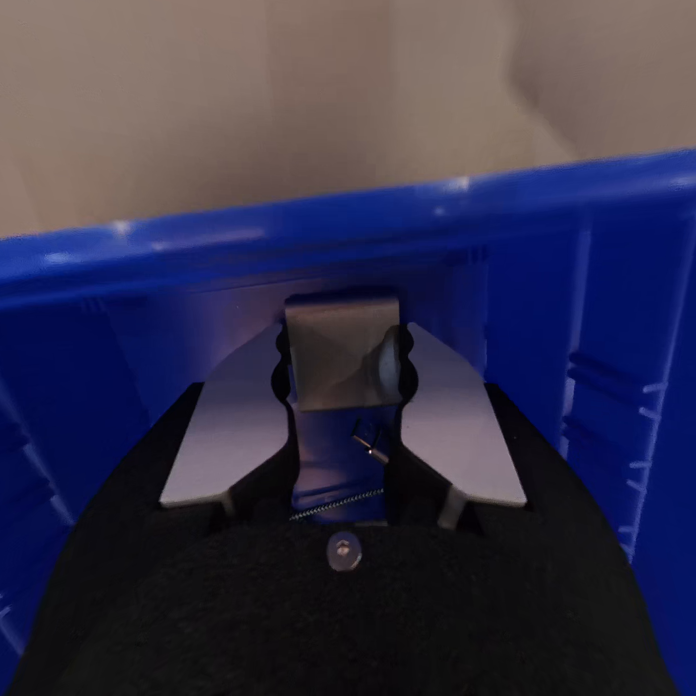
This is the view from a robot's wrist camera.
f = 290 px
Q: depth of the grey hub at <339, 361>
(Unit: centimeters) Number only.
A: 13.4
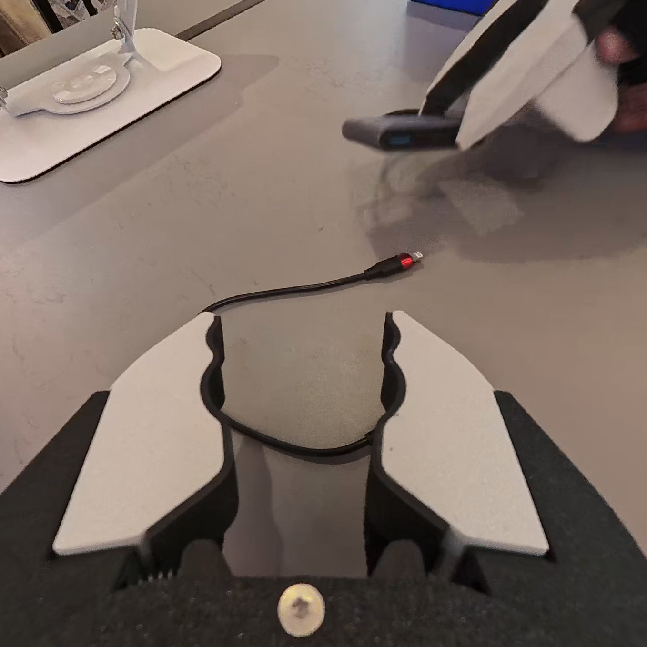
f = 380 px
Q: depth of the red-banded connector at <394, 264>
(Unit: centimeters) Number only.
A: 21.2
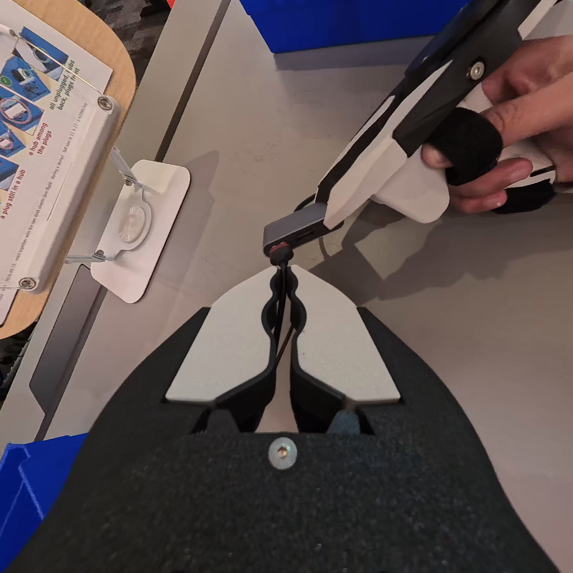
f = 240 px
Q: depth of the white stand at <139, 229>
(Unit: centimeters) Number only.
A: 37.8
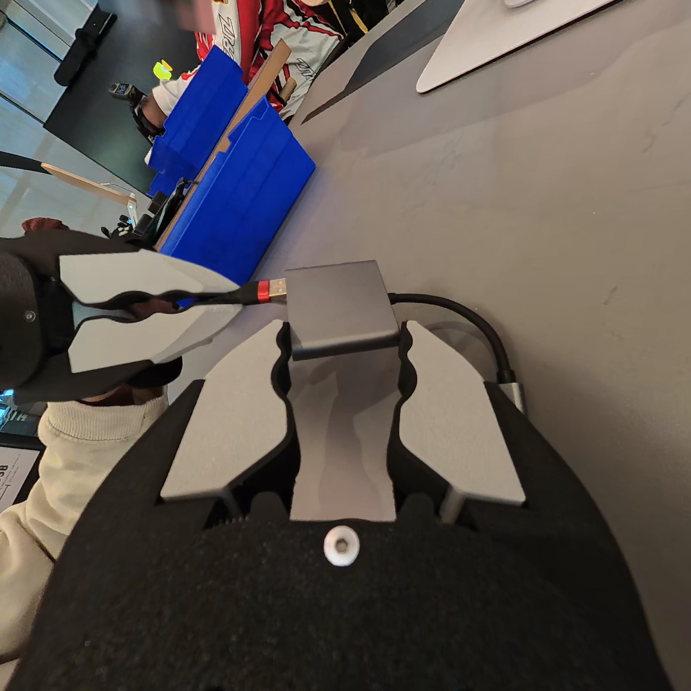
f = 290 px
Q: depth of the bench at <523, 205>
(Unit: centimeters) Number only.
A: 16.3
